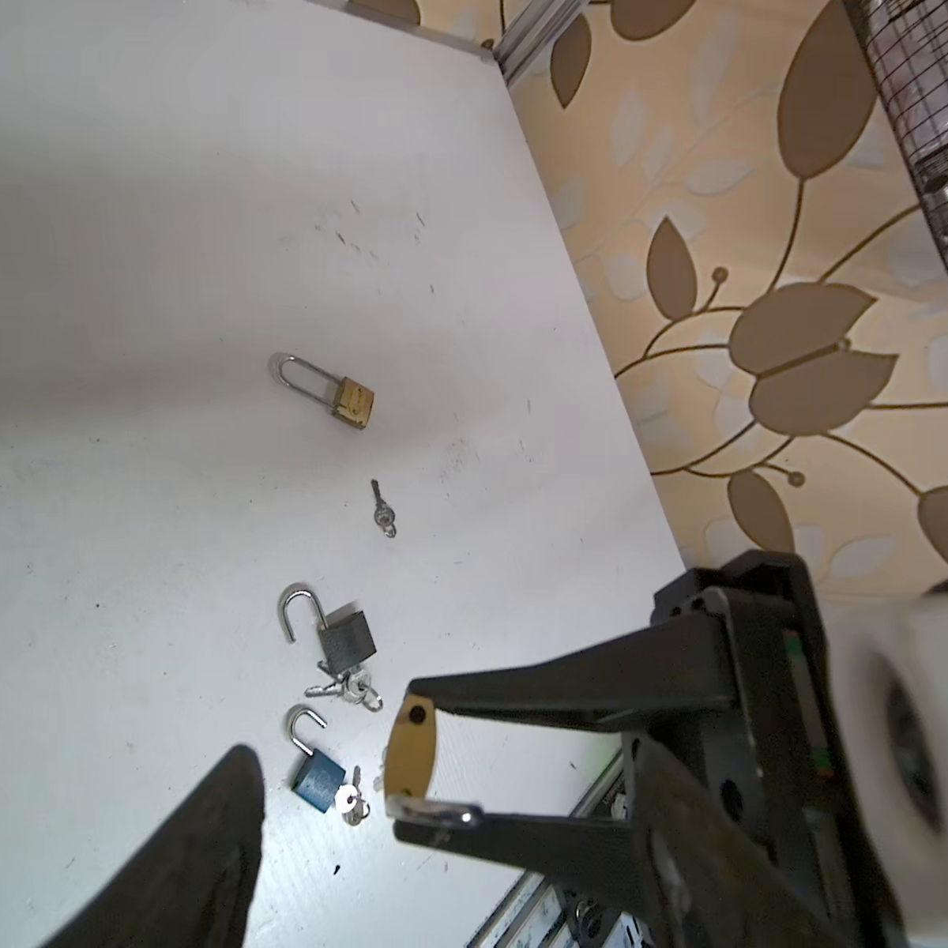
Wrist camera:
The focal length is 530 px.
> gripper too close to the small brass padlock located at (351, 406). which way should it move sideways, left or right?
right
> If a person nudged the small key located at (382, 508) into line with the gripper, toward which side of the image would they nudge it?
right
